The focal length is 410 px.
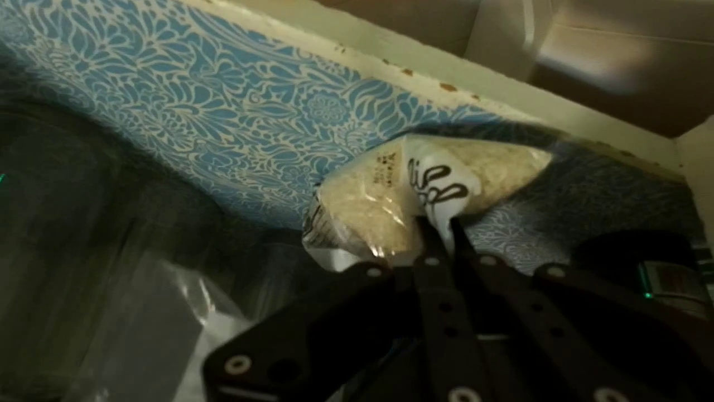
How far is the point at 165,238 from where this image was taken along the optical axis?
10.72 inches

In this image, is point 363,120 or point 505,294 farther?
point 363,120

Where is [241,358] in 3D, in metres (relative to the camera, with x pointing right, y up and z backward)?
(-0.025, -0.033, -0.087)

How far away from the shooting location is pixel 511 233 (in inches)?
10.36

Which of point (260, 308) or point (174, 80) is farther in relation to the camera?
point (260, 308)

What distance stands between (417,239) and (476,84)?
71 mm

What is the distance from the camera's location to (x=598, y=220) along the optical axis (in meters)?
0.237

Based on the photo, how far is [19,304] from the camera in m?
0.204

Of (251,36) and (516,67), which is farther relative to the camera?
(516,67)

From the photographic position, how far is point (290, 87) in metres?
0.178

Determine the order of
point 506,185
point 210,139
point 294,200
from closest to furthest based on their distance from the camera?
point 506,185, point 210,139, point 294,200

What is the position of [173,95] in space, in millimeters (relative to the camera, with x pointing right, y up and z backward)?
(-87, 50, -192)

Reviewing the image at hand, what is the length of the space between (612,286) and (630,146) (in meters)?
0.104

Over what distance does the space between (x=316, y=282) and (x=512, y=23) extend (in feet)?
0.852

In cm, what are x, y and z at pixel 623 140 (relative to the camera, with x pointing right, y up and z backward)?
(12.2, 2.9, -18.9)

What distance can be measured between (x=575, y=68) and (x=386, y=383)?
25.8 centimetres

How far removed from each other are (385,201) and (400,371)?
3.59 inches

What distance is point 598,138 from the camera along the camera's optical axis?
0.184m

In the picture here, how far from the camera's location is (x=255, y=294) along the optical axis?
0.945 ft

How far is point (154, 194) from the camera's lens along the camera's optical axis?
25.8 cm

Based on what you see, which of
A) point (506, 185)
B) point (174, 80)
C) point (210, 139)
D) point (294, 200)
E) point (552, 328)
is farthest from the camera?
point (294, 200)

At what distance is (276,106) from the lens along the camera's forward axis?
0.188 metres

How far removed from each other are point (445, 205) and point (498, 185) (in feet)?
0.072
